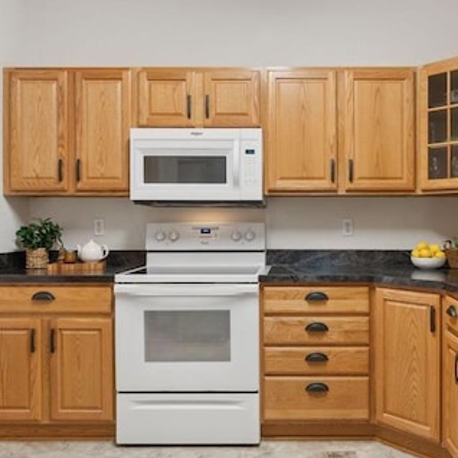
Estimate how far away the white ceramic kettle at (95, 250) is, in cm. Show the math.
Edges: (76, 250), (109, 250)
True size ≈ 20.3 cm
Size in pixels = 109 − 76 = 33 px
Focal length ≈ 470 px
Depth = focal length × true size ÷ size in pixels = 470 × 20.3 ÷ 33 = 289.1 cm
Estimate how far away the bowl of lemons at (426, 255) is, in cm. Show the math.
Edges: (409, 255), (445, 255)
True size ≈ 21.6 cm
Size in pixels = 445 − 409 = 36 px
Depth = focal length × true size ÷ size in pixels = 470 × 21.6 ÷ 36 = 282.0 cm
